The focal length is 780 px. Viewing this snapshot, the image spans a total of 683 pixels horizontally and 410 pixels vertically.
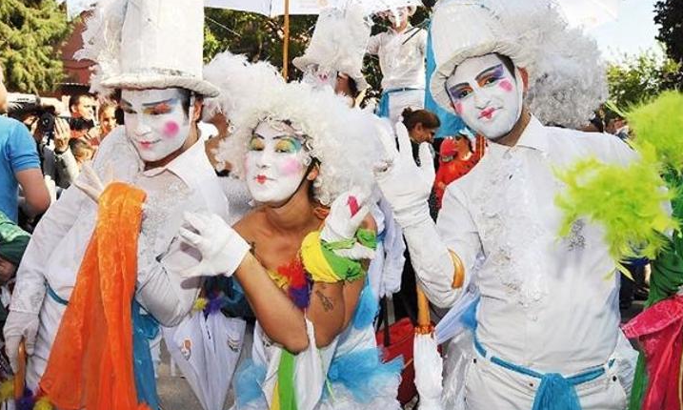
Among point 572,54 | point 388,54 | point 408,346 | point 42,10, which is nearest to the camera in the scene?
point 572,54

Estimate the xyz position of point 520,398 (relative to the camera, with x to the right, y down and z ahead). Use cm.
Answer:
(55, 59, 240)

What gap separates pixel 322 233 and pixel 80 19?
5.99 ft

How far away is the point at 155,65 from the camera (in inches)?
110

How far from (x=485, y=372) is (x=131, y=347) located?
3.79 feet

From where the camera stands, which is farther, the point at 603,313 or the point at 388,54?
the point at 388,54

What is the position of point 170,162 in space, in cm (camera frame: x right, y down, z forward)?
(-64, -16, 291)

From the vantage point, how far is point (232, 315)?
310cm

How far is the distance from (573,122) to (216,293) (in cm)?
150

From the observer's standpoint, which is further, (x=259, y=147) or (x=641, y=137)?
(x=259, y=147)

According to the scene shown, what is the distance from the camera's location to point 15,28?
2623cm

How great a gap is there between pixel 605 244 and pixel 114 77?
175 centimetres

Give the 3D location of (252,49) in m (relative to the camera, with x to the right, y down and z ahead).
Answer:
(-2.62, -4.60, 23.19)

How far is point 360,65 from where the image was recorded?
199 inches

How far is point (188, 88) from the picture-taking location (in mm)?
2869

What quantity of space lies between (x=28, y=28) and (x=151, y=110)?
25986mm

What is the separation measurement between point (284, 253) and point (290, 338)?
438mm

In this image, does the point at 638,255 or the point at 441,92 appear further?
the point at 441,92

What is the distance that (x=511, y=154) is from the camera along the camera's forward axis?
2499mm

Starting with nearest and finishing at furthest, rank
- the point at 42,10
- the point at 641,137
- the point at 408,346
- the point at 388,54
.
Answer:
1. the point at 641,137
2. the point at 408,346
3. the point at 388,54
4. the point at 42,10

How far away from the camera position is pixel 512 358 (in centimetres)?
242

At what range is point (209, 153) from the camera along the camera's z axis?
3904 millimetres

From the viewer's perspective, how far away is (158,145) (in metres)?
2.84
